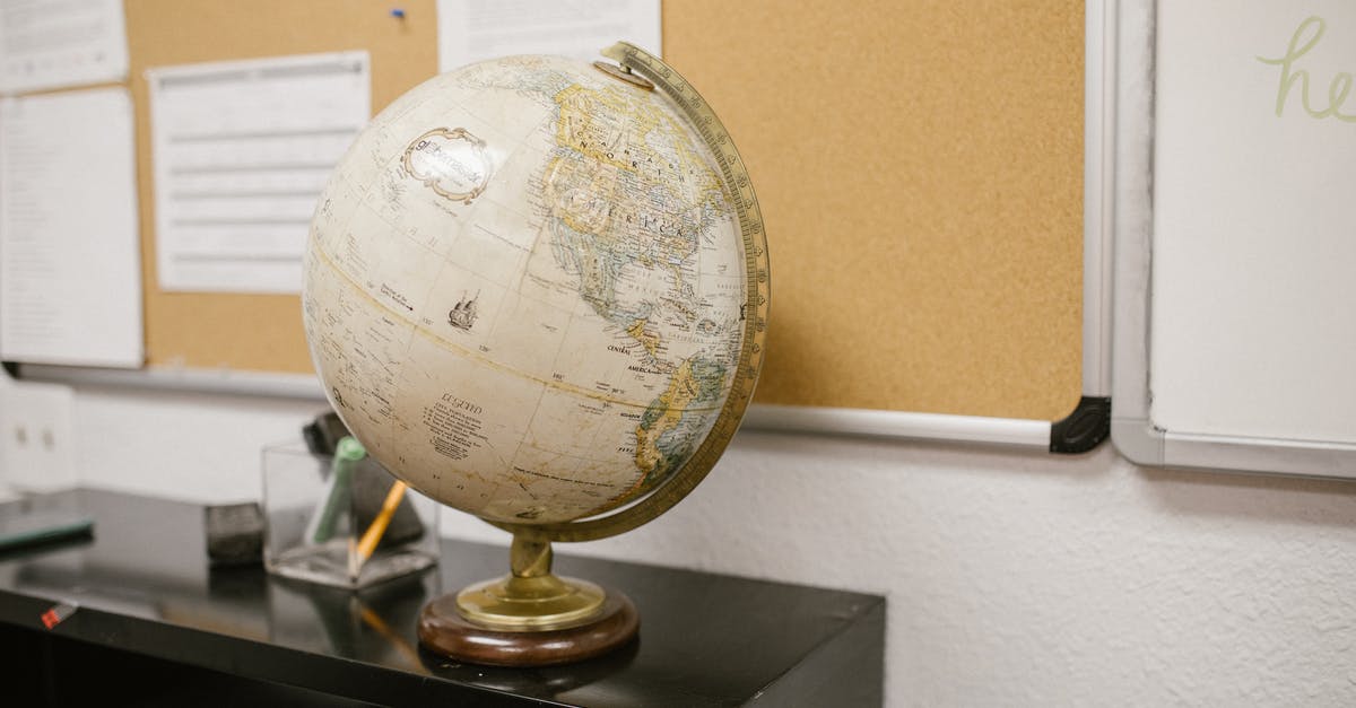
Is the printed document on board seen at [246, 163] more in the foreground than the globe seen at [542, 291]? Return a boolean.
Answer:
false
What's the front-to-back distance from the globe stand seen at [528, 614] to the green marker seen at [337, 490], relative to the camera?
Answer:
0.2m
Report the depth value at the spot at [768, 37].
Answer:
1.2m
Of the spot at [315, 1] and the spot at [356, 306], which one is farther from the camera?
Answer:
the spot at [315, 1]
